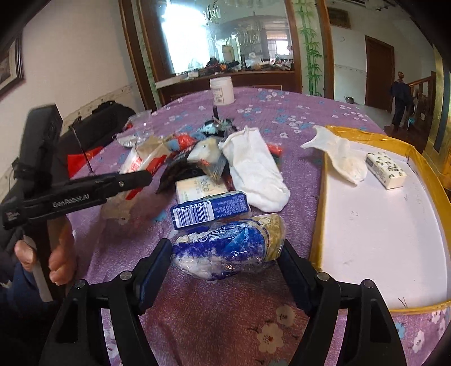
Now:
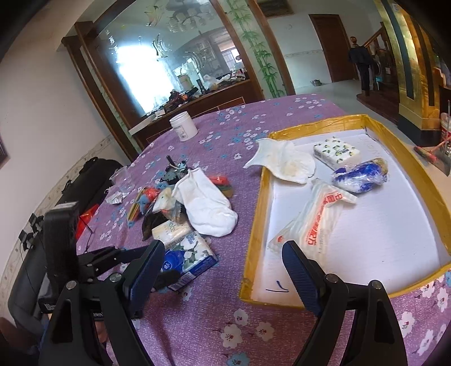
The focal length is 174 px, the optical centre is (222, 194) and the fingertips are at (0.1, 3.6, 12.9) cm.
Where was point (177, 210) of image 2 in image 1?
[220, 167]
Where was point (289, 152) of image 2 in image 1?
[347, 149]
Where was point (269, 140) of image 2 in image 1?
[327, 130]
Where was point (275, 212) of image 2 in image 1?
[330, 203]
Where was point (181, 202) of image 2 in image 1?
[230, 158]
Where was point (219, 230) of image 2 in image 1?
[269, 204]
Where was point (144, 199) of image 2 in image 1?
[174, 145]
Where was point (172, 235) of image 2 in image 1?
[205, 195]
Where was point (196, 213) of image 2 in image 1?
[246, 177]
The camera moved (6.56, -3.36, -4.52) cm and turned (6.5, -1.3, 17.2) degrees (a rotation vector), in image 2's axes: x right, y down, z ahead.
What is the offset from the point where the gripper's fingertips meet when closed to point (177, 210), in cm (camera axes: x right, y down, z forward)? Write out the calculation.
Same point in image 1: (220, 167)
Lens distortion: small
With the camera's turn undone = (220, 167) rotated by (-6.5, 1.3, -17.2) degrees = (219, 188)
Shift in x = 219 - 177 = 42 px
Pixels from centre = 219 - 222 = -3 px
Depth = (focal length * move right - pixels from centre * move ahead) / shift = (174 * 6.56 - (-3) * (-4.52)) / 42 = (1141.44 - 13.56) / 42 = 1127.88 / 42 = 26.9 cm
Right of the camera ≈ -7.1 cm
Down from the camera ≈ 2.6 cm
Offset = (right, down, depth) - fingertips = (-7.1, 2.6, 26.9) - (0.1, 3.6, 12.9) = (-7.2, -1.0, 14.0) cm
Between the fingers? no
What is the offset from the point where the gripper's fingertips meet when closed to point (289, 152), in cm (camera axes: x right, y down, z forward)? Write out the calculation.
Same point in image 1: (347, 149)
Lens distortion: too large to triangulate
Depth by eye ≈ 26.5 cm
Right of the camera ≈ 11.2 cm
Down from the camera ≈ -7.0 cm
Offset = (right, down, depth) - fingertips = (11.2, -7.0, 26.5) - (0.1, 3.6, 12.9) = (11.1, -10.6, 13.6) cm
Between the fingers? no
